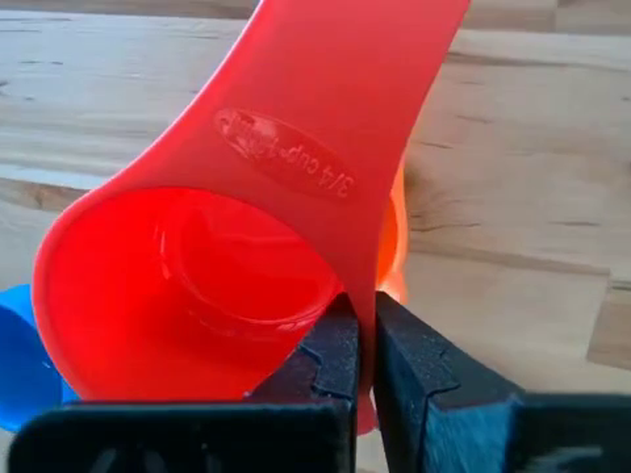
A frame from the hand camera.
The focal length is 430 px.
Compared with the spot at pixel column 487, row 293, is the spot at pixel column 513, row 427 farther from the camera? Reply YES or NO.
NO
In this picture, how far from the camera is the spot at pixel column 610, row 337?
180 millimetres
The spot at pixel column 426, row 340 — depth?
76 millimetres
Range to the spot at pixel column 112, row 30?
207 millimetres
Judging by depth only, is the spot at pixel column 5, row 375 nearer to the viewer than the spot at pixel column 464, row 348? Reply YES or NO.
NO
